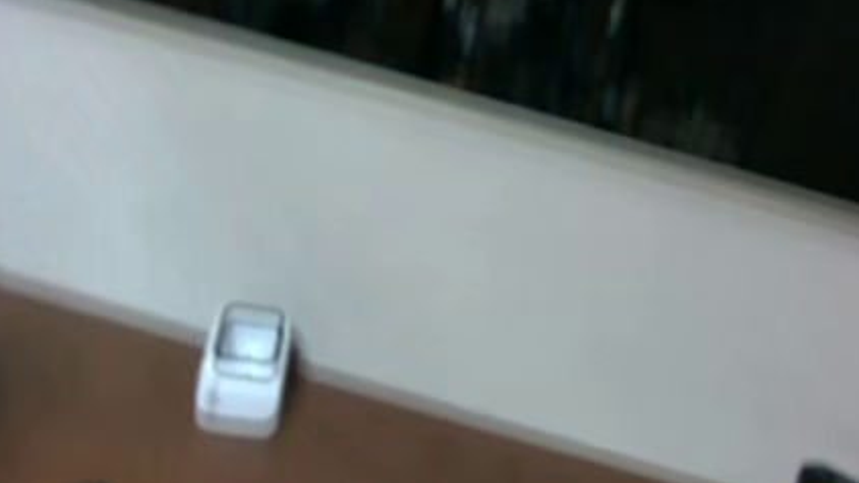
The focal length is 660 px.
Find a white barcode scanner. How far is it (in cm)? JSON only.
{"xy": [247, 349], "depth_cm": 74.5}
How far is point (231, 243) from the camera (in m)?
0.806
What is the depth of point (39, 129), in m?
0.781
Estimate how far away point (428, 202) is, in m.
0.748
